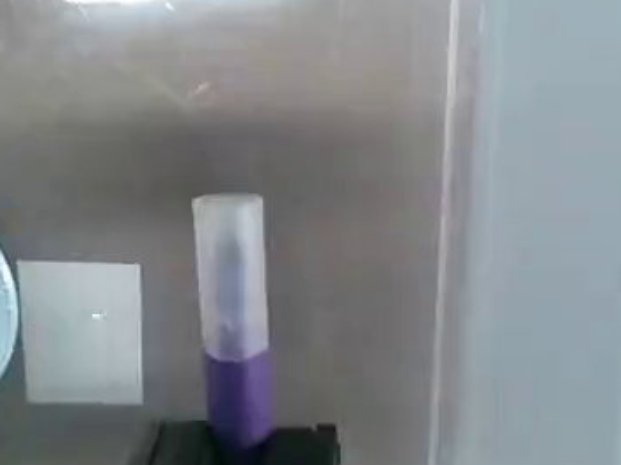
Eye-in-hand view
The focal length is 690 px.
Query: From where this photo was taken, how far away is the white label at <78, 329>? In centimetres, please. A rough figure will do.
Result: 20 centimetres
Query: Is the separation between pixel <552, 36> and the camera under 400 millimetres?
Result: yep
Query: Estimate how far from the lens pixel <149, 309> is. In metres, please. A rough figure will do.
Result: 0.20 metres
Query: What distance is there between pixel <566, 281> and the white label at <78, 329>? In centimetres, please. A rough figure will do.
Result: 15 centimetres
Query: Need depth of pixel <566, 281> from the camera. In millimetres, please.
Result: 212 millimetres
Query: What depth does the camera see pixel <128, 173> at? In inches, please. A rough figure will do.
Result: 8 inches
